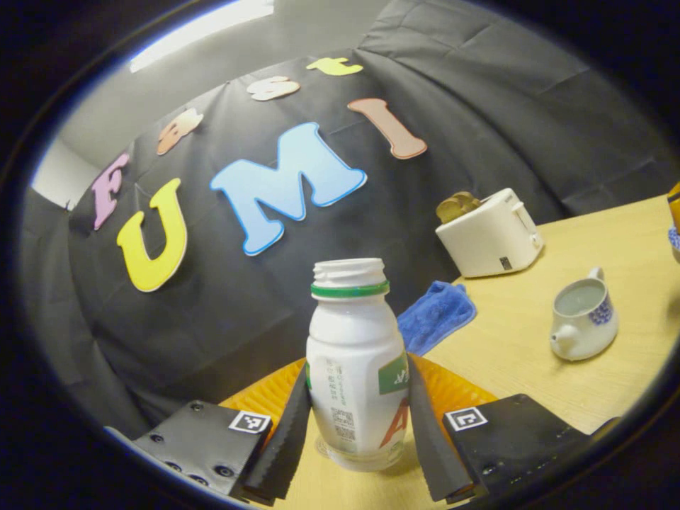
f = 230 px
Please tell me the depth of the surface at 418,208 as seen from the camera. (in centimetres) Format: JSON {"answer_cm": 56.4}
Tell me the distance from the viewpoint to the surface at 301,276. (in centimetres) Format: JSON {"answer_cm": 52.0}
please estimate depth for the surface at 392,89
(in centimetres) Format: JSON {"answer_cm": 64.0}
